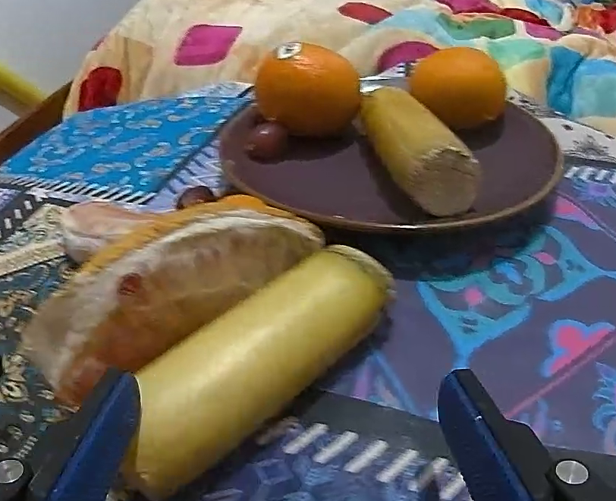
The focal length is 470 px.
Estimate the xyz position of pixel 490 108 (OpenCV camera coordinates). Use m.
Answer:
(0.110, -0.086, 0.259)

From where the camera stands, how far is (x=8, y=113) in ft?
3.87

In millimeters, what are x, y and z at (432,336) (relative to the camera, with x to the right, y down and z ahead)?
(47, 32, 169)

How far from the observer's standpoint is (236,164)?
0.804 feet

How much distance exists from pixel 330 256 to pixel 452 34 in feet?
1.72

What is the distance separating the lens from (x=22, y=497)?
61 millimetres

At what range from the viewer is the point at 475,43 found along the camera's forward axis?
538 millimetres

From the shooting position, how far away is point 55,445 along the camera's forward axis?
2.96 inches

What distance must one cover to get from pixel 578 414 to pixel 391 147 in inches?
5.64

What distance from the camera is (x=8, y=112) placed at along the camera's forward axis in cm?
117.8

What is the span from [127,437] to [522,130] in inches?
10.48

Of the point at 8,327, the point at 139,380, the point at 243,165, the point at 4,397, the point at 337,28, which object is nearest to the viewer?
the point at 139,380

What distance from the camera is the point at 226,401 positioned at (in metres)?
0.12

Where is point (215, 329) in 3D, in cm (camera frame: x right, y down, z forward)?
(-2.8, 2.4, 13.8)

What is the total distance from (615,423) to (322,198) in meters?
0.17

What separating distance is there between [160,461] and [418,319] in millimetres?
108

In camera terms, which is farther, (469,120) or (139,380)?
(469,120)

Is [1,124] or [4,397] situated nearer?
[4,397]

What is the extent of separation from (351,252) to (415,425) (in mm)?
62

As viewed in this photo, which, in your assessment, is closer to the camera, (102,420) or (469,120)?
(102,420)

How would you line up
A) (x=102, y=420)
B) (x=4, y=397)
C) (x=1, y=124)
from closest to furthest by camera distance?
1. (x=102, y=420)
2. (x=4, y=397)
3. (x=1, y=124)

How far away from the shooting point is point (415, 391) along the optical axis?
15.1 centimetres

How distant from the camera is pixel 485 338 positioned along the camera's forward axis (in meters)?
0.17
